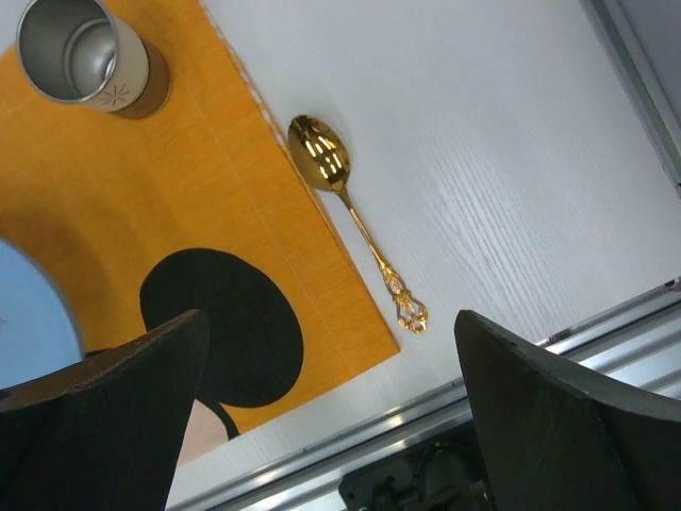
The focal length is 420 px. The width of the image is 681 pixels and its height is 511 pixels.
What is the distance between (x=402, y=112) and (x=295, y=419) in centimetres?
28.7

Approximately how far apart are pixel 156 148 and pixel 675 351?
46.7cm

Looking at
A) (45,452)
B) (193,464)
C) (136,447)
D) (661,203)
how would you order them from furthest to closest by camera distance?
(193,464) → (661,203) → (136,447) → (45,452)

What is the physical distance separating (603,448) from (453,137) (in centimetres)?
30.3

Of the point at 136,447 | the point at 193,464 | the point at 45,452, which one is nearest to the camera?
the point at 45,452

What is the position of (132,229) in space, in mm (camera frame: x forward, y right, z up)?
(379, -190, 27)

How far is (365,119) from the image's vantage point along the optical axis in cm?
34.5

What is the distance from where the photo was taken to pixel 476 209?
34.1 centimetres

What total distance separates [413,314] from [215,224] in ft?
0.62

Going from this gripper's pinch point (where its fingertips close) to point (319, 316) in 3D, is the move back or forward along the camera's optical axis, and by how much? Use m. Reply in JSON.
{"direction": "forward", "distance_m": 0.217}

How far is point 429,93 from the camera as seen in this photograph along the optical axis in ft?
1.10

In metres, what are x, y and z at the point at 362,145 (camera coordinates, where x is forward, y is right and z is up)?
(0.348, 0.018, 0.095)

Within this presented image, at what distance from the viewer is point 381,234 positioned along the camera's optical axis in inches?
13.93

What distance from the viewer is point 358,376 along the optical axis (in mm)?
370

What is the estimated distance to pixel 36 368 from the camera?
0.34m

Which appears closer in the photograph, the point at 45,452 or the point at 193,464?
the point at 45,452

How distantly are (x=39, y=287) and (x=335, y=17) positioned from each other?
0.32m

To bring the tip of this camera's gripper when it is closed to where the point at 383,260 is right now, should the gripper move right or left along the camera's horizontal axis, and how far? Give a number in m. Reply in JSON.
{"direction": "right", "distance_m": 0.040}

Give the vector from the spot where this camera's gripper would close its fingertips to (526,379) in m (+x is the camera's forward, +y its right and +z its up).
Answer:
(-0.054, 0.046, -0.007)

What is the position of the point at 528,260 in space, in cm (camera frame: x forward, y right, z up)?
(34.0, 15.4, -0.1)

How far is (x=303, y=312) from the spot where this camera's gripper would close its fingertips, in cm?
22.2

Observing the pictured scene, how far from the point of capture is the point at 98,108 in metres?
0.31

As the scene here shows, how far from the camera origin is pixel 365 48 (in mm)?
339

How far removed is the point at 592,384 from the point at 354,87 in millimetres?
312

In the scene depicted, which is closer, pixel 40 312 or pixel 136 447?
pixel 136 447

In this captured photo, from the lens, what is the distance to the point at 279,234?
36.2 cm
